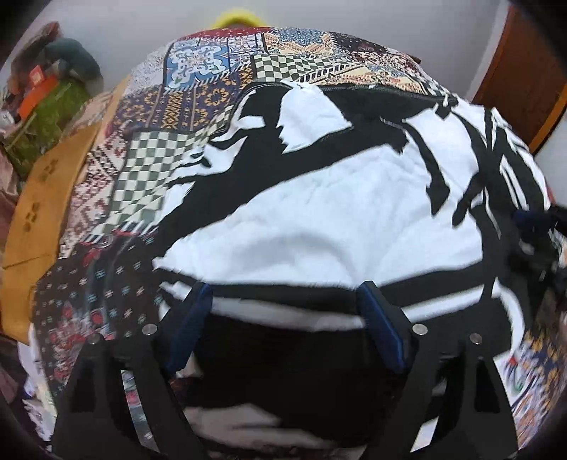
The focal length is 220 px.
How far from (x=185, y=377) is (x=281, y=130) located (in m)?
0.165

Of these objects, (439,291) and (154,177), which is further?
(154,177)

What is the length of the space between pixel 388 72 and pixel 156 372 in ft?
1.315

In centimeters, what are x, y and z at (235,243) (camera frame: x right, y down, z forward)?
(-2.7, 0.9, 11.6)

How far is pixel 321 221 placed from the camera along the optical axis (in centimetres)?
11.6

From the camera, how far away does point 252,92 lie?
156 millimetres

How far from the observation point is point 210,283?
109 mm

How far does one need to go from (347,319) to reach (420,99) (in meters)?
0.206

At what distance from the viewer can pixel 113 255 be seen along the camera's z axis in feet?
0.462

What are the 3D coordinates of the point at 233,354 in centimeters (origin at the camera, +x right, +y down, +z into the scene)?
(-2.6, 6.3, 9.4)

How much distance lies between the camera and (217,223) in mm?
121

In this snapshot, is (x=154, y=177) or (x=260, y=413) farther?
(x=154, y=177)

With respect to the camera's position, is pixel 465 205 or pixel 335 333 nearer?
pixel 335 333

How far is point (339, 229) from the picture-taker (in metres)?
0.114

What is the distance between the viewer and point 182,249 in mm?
118

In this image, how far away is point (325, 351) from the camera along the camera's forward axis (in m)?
0.089

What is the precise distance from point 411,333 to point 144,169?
1.033 ft

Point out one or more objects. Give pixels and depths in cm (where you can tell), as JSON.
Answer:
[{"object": "brown wooden door", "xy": [525, 74]}, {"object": "patchwork quilt", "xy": [184, 103], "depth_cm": 30.0}, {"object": "black-and-white patterned garment", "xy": [319, 212], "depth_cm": 11.7}, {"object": "wooden board", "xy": [39, 209]}]
